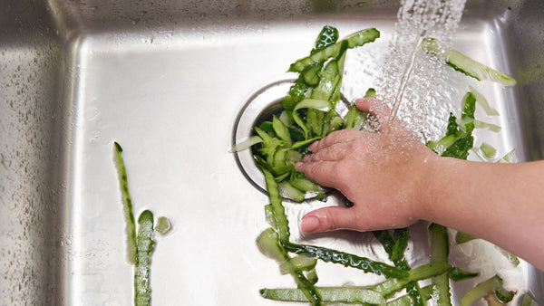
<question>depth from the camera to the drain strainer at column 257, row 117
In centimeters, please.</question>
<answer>73.9 centimeters.</answer>
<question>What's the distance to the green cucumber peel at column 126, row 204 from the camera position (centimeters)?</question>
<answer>Its depth is about 71.2 centimeters.</answer>
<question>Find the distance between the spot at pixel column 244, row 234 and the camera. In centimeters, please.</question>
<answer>I'd estimate 71.0 centimeters.</answer>
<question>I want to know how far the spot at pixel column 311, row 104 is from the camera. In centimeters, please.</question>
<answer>Somewhere near 71.7 centimeters.</answer>
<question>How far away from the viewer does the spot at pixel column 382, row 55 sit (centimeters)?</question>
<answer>About 76.5 centimeters.</answer>
